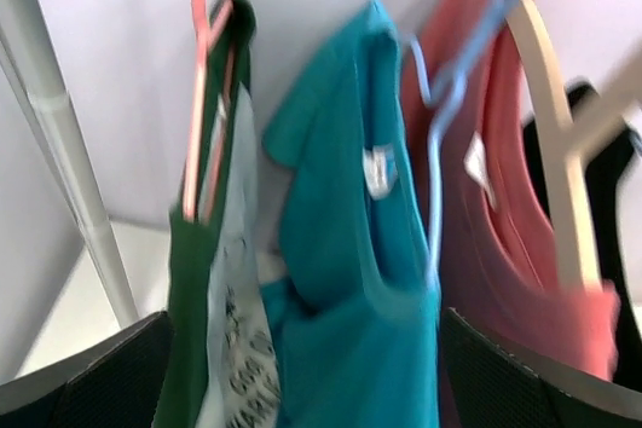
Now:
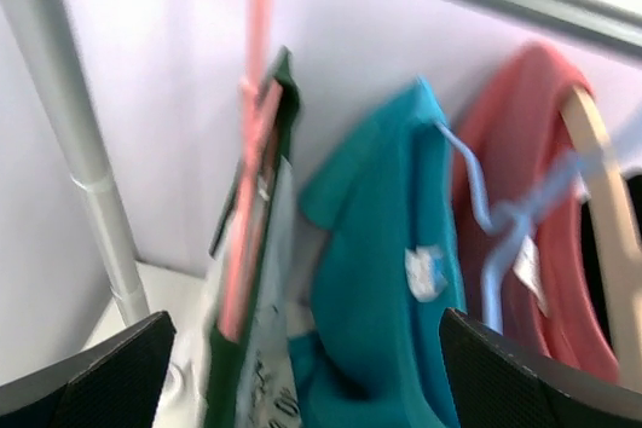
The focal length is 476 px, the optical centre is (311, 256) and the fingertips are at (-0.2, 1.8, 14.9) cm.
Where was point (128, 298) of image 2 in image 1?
[95, 231]
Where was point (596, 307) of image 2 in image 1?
[538, 192]
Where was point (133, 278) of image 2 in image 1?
[99, 213]
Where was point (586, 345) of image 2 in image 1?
[530, 226]
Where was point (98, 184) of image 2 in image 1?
[54, 100]
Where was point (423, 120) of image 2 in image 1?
[375, 29]
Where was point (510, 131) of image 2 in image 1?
[460, 44]
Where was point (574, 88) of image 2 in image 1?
out of view
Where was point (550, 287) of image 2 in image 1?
[498, 183]
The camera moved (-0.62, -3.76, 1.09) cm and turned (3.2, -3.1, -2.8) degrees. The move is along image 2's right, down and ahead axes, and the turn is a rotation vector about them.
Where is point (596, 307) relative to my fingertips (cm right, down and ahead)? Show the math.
Same point in image 1: (538, 192)
Lens distortion: small
Corrected for the turn = (538, 192) rotated by (-3.2, 3.1, 2.8) degrees = (571, 230)
Disparity in y = 230 - 307 = -77 px
Pixels from centre = 230 - 256 = -26 px
Depth = (focal length · move down - pixels from centre · move ahead) / disparity = (476 · (-3.76) - (-26) · 1.09) / (-77) = (-1789.76 - (-28.34)) / (-77) = -1761.42 / (-77) = 22.9 cm
Right of the camera = (x - centre x) · depth / focal length = (596 - 311) · 22.9 / 476 = 13.7 cm
Down from the camera = (y - centre y) · depth / focal length = (307 - 256) · 22.9 / 476 = 2.5 cm
Offset = (right, down, depth) - fingertips = (13.7, 2.5, 22.9) - (-0.2, 1.8, 14.9) = (13.9, 0.7, 8.0) cm
Between the fingers? no
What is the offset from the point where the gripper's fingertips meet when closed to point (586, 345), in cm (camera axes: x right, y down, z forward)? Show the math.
Same point in image 1: (530, 226)
Lens distortion: small
Corrected for the turn = (530, 226) rotated by (-3.2, 3.1, 2.8) degrees = (562, 264)
Disparity in y = 264 - 345 = -81 px
Pixels from centre = 264 - 256 = 8 px
Depth = (focal length · move down - pixels from centre · move ahead) / disparity = (476 · (-3.76) - 8 · 1.09) / (-81) = (-1789.76 - 8.72) / (-81) = -1798.48 / (-81) = 22.2 cm
Right of the camera ≈ 13.0 cm
Down from the camera ≈ 4.2 cm
Offset = (right, down, depth) - fingertips = (13.0, 4.2, 22.2) - (-0.2, 1.8, 14.9) = (13.2, 2.4, 7.3) cm
Between the fingers? no
